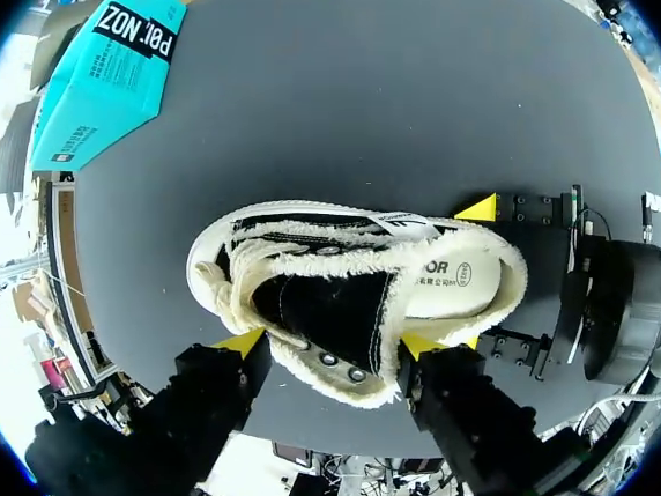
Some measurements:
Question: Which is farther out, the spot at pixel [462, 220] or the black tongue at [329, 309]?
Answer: the spot at pixel [462, 220]

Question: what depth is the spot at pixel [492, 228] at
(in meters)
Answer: 0.155 m

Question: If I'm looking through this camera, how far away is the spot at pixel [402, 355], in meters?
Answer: 0.090 m

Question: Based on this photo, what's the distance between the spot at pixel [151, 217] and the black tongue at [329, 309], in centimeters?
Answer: 26.5 cm

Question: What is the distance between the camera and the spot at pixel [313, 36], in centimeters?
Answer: 17.3 cm

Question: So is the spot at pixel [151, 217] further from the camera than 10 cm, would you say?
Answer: yes

